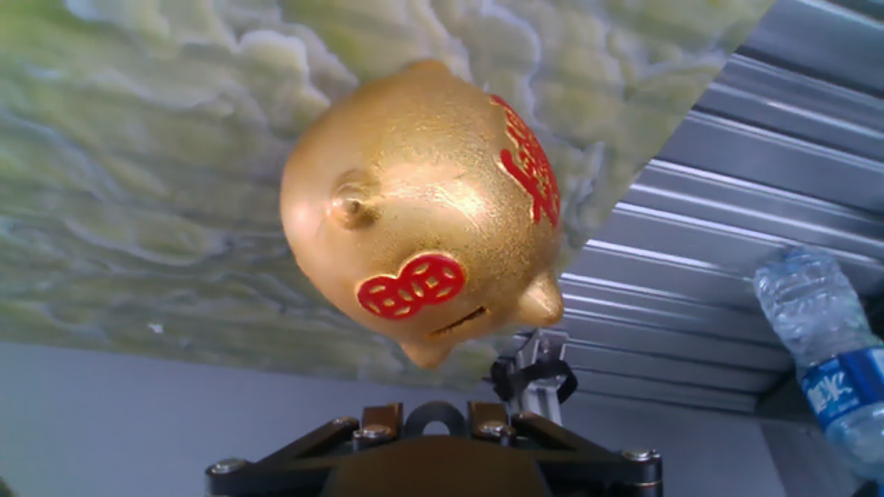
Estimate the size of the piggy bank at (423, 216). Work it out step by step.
True span: about 13.0 cm
Endpoints: (371, 84), (472, 337)
Span in the image = sqrt((472 - 371)^2 + (337 - 84)^2) = 272 px
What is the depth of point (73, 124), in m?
0.343
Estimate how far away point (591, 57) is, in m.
0.328
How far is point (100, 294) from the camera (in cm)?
45.5
